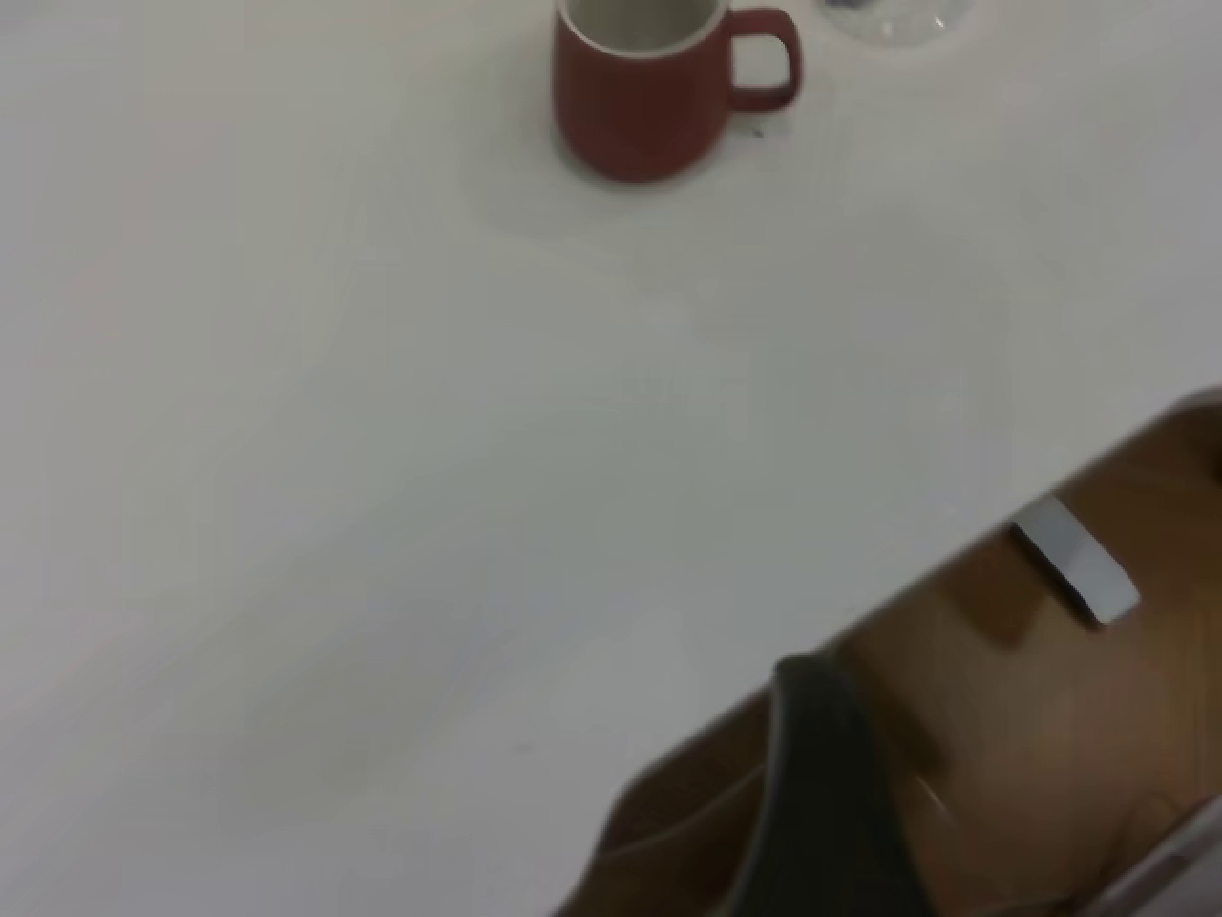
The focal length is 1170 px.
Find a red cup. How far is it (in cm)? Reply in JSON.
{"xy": [646, 94], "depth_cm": 53.4}
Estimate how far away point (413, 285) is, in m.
0.569
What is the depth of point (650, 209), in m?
0.588
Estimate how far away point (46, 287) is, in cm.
57.1
